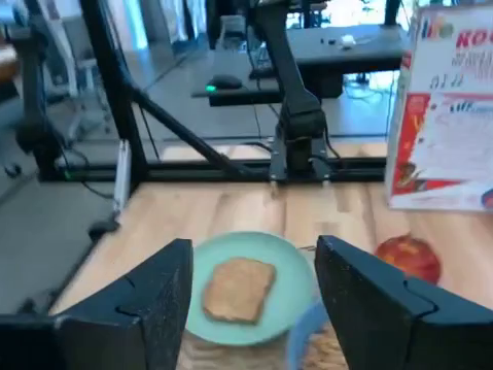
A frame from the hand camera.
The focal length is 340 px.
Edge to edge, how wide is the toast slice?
8 cm
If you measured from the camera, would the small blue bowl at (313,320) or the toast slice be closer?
The nearer one is the small blue bowl.
